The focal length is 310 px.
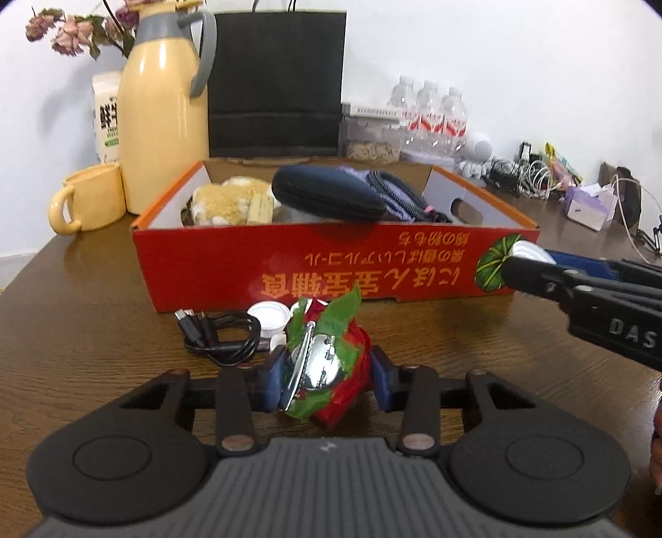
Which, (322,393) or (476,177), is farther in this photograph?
(476,177)

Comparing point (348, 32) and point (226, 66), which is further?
point (348, 32)

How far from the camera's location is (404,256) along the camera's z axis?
21.6 cm

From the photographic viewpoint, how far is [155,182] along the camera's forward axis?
0.36m

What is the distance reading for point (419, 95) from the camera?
1.931ft

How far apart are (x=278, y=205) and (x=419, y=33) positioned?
0.59 meters

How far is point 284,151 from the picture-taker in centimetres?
51.3

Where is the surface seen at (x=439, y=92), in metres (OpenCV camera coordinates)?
(0.256, -0.429, 0.598)

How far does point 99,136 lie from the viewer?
357 mm

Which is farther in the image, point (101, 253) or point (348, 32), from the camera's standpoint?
point (348, 32)

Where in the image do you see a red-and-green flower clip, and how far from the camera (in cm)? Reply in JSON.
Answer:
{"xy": [327, 368], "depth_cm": 13.0}

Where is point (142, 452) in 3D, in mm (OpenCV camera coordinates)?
(-40, 37, 49)

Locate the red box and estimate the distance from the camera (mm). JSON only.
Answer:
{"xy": [331, 265], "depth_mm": 210}

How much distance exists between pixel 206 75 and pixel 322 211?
0.969 feet

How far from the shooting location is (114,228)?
0.34m

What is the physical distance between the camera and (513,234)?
222 mm

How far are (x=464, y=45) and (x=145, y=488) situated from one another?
85.3 centimetres

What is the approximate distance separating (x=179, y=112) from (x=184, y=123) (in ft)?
0.06

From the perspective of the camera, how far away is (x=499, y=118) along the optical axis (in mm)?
653
